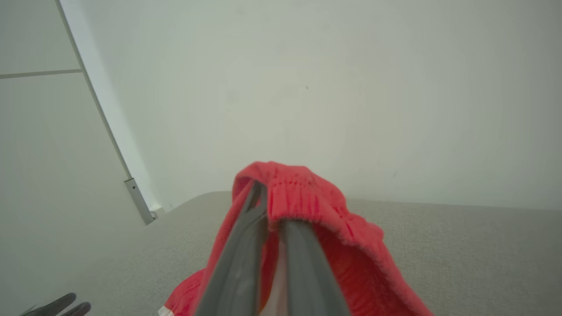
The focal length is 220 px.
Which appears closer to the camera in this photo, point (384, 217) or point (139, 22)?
point (384, 217)

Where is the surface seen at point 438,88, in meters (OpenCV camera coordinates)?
(0.317, -0.173, 0.426)

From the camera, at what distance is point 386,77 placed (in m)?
0.464

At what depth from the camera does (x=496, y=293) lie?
0.193 m

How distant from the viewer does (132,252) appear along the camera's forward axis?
16.90 inches

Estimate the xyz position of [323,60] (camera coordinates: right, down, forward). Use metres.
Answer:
(0.100, -0.273, 0.516)

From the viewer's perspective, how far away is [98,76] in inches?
36.13

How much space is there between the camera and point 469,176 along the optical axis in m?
0.448

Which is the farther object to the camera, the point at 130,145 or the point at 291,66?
the point at 130,145

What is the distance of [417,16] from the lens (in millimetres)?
403

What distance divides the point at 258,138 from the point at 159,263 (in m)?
0.440

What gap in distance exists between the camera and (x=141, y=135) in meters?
1.004

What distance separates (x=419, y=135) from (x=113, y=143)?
47.69 inches

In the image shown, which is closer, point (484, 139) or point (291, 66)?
point (484, 139)

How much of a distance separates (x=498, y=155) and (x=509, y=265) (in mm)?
303

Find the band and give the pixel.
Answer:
(303,188)

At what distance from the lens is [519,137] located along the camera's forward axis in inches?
15.22

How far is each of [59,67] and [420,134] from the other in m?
1.311
